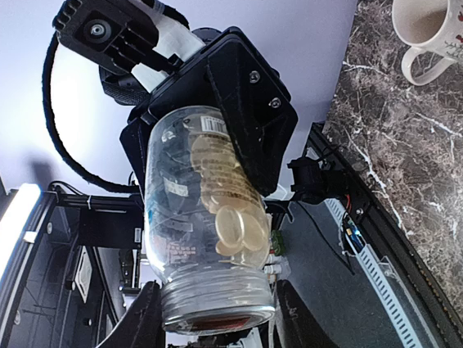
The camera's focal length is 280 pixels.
If a portrait-mode effect kept the foreground crisp and blurred the background, which of the mug or the jar would end up sharper? the jar
Working up from the photo's lower edge, would the jar be met later than the mug? no
Which way would a fan aimed from the jar at the mug push the air, left or right as seen by the camera? right
Reading the picture as a north-up map, is the jar further south than the mug? yes
With only leftward moves allowed in the camera's view, which of the jar or the mug should be moved to close the gap between them? the mug
If a depth map placed the jar at the distance where the mug really is, would the mapped distance for the jar be too high or too low? too high
